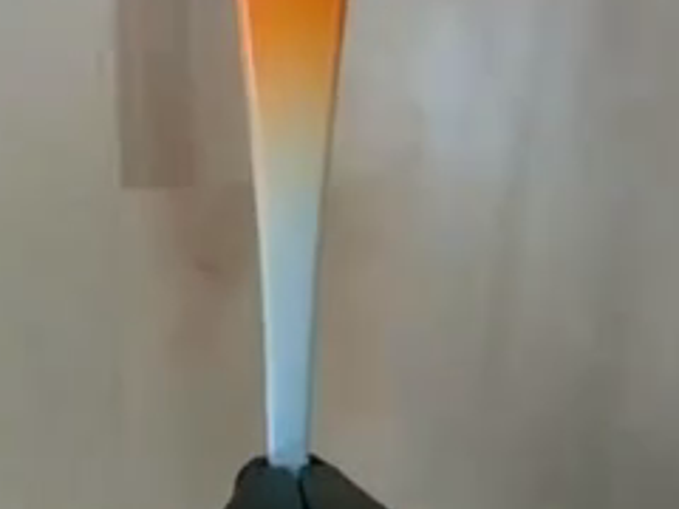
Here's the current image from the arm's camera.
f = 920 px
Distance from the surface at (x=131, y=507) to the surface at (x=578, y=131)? The distance from the surface at (x=578, y=131) to the surface at (x=131, y=507) is 9.3 cm.
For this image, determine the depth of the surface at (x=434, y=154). Along the camera's viewing axis, the surface at (x=434, y=154) is 14.8 cm out.
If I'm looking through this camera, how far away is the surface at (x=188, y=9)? The estimated depth of the surface at (x=188, y=9) from the camera is 14.2 cm.
